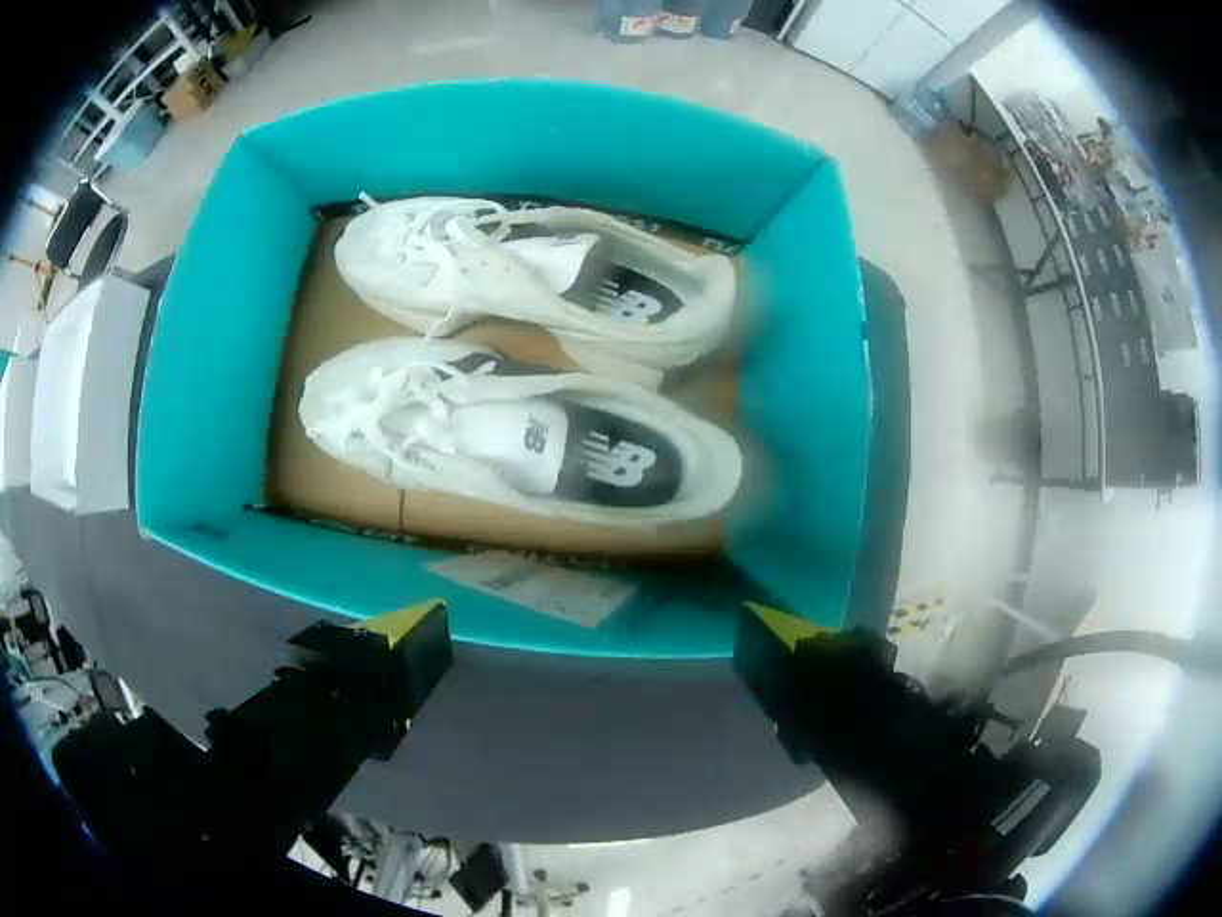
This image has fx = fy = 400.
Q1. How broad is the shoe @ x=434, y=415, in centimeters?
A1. 7.0 cm.

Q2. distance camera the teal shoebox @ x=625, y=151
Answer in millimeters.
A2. 199 mm.

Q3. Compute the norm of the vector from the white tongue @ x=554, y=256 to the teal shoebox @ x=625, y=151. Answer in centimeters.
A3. 9.5 cm.

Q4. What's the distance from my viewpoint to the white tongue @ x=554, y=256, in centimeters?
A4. 19.4 cm.

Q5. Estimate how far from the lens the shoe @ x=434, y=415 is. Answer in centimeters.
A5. 19.2 cm.

